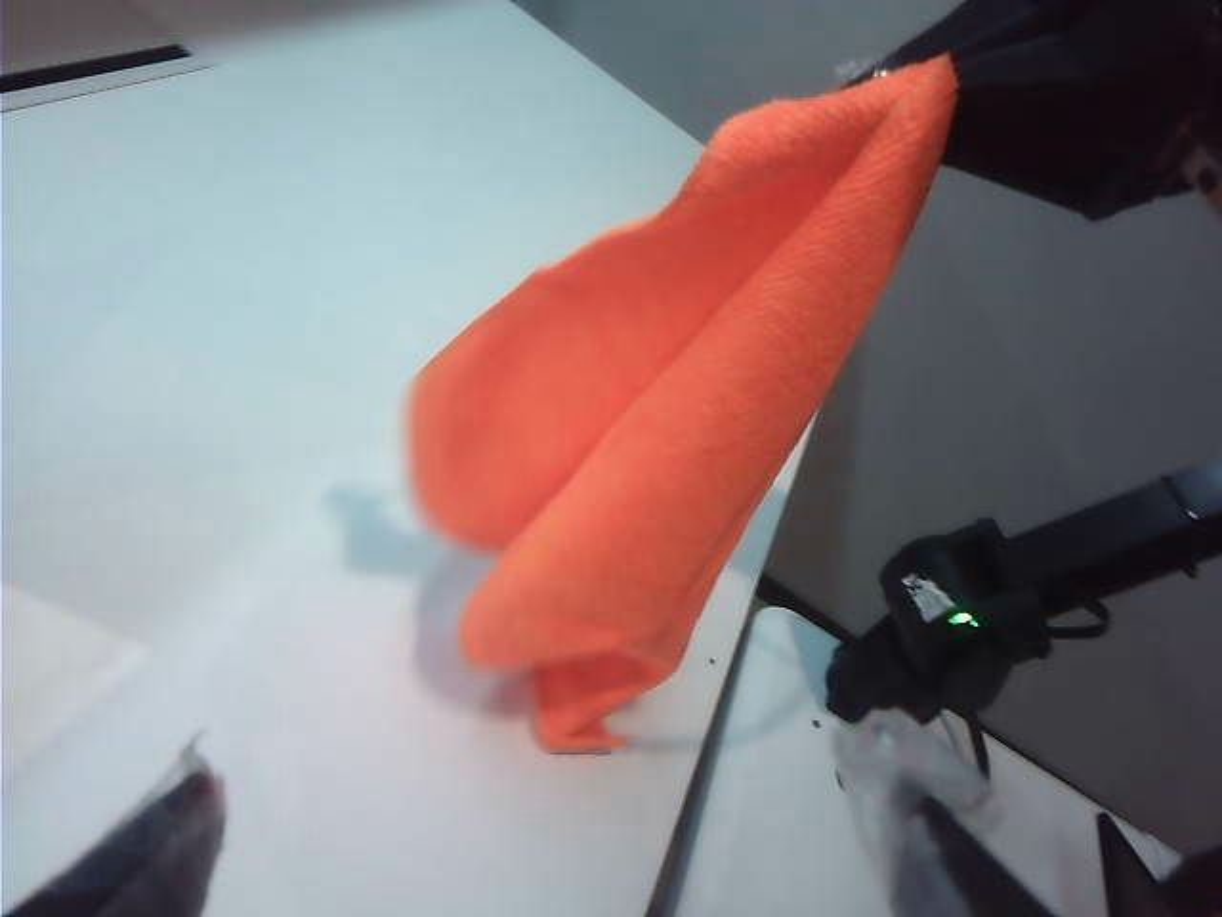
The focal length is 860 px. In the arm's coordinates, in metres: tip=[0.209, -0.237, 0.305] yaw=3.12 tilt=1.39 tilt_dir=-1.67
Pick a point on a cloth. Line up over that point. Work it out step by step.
Cloth: pixel (650, 423)
Where the gripper would land: below the image
Offset right in the image ~ 0.041 m
Offset up in the image ~ 0.164 m
Image right, in the arm's axes = (cos(yaw), sin(yaw)) = (cos(3.12), sin(3.12)) = (-1.000, 0.022)
Image up, in the arm's axes = (-sin(yaw), cos(yaw)) = (-0.022, -1.000)
Move = offset right * image right + offset up * image up = 0.041 * (-1.000, 0.022) + 0.164 * (-0.022, -1.000) = (-0.045, -0.163) m
Goal = tip + move = (0.209, -0.237) + (-0.045, -0.163) = (0.164, -0.400) m
Length of the move = sqrt((-0.045)**2 + (-0.163)**2) = 0.169 m
Lined up to begin with (within 0.02 m)? 0.169 >= 0.02, so no
